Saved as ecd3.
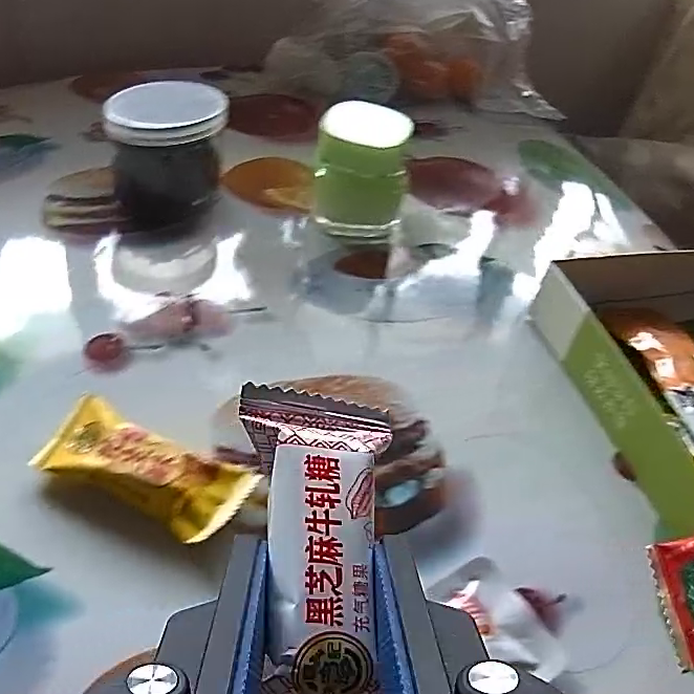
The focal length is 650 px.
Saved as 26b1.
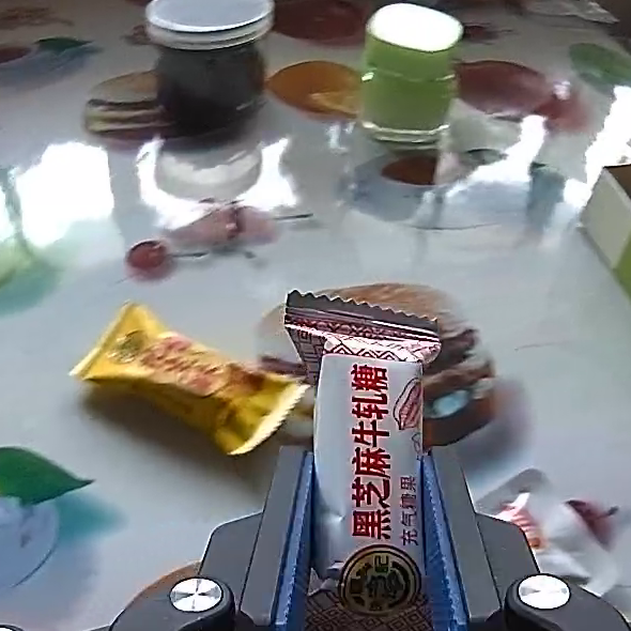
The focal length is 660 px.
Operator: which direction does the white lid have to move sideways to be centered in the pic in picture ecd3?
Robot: right
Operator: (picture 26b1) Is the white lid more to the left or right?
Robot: left
